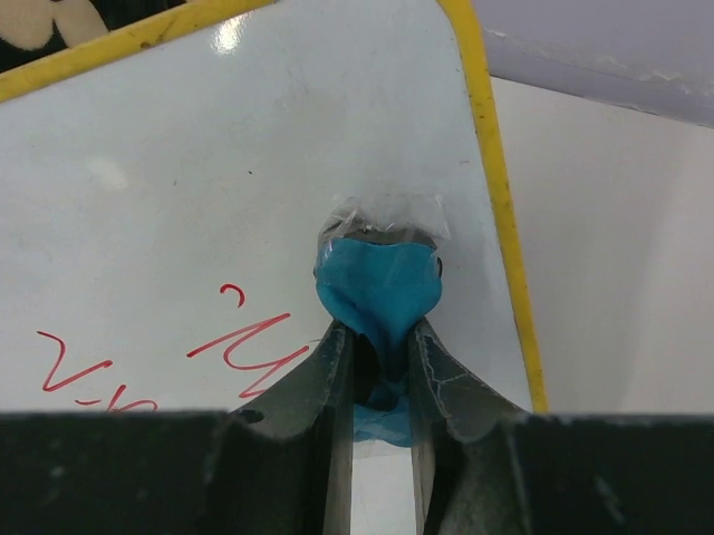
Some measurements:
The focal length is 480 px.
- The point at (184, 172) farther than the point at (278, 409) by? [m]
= 0.063
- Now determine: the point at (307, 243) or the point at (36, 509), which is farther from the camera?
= point at (307, 243)
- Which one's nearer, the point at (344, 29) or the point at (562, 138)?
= point at (344, 29)
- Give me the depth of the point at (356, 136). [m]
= 0.126
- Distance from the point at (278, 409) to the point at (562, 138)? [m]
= 0.323
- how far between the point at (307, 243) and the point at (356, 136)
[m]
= 0.038
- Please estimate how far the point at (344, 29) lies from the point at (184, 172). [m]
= 0.060
